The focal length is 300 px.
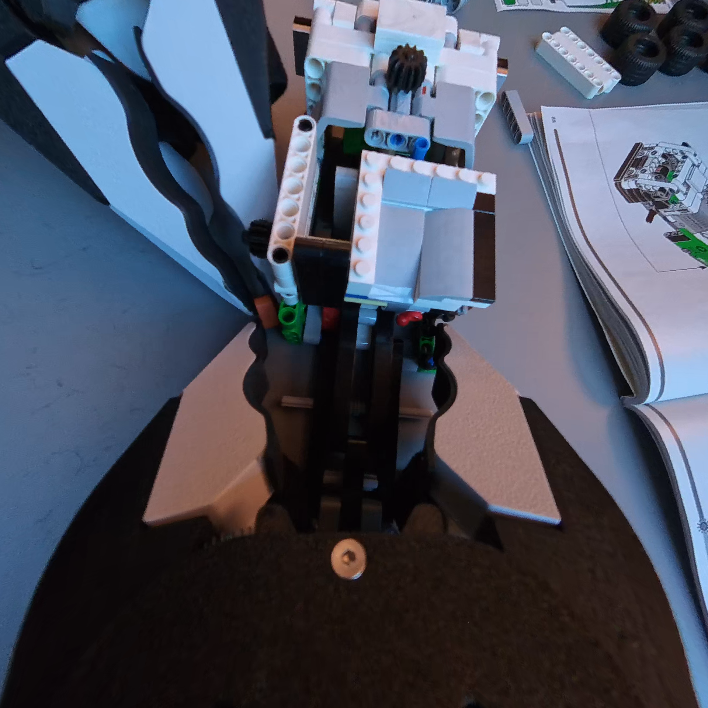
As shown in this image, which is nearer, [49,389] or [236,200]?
[236,200]

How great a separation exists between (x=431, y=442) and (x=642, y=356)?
5.41 inches

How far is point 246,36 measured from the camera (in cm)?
8.9

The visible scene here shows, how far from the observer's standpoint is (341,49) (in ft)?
0.344

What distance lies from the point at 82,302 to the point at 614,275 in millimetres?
275

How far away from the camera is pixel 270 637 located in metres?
0.041

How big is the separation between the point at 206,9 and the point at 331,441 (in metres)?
0.142

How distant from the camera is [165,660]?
4.0 centimetres

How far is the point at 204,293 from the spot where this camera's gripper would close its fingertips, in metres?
0.078

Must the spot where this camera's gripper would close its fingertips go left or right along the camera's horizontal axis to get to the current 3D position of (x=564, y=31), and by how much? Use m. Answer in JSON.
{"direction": "right", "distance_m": 0.148}

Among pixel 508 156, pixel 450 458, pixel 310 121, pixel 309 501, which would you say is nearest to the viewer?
pixel 450 458

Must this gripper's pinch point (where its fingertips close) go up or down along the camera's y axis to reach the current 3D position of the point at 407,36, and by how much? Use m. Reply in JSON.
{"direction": "up", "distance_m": 0.094}

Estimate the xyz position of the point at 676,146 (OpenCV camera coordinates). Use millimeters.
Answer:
(208, -134, 192)

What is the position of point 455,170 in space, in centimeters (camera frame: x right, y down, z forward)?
(3.4, -6.2, 10.1)

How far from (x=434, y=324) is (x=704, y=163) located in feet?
0.752

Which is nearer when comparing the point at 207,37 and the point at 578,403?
the point at 207,37

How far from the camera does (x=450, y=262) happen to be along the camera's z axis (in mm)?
97

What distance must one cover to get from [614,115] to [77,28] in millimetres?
279

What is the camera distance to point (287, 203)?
0.093 meters

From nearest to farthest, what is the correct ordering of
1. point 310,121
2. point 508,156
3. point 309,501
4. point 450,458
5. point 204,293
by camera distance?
point 450,458
point 310,121
point 309,501
point 204,293
point 508,156

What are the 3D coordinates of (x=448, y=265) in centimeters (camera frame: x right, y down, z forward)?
(3.1, -2.9, 9.7)

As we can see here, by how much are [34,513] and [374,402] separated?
151 mm

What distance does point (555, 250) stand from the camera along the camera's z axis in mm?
174

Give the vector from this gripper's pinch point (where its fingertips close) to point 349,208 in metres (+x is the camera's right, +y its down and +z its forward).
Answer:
(-0.001, -0.038, -0.044)

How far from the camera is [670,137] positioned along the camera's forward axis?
19.3cm

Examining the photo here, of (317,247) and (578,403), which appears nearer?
(317,247)

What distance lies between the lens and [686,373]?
0.142 meters
